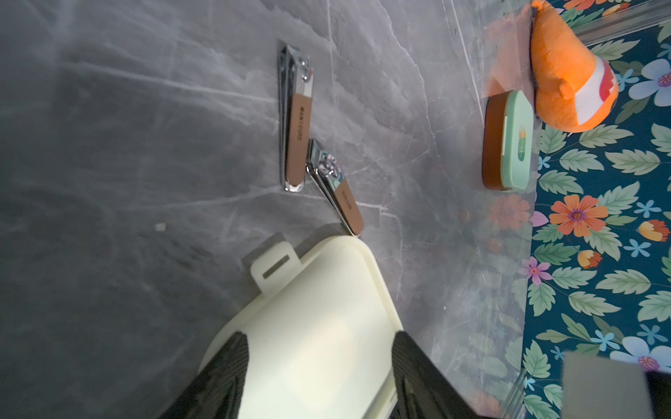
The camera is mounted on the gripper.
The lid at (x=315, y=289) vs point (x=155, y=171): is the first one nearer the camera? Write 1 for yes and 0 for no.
0

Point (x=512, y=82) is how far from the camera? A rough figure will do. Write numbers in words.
thirty-five centimetres

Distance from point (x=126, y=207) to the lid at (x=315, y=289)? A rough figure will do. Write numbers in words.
nine centimetres

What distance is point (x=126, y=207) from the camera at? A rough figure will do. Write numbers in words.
seven centimetres

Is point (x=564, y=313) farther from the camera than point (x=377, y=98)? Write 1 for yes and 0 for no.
1

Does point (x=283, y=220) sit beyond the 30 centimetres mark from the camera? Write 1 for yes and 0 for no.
0

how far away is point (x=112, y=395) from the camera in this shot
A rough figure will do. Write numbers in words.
seven centimetres

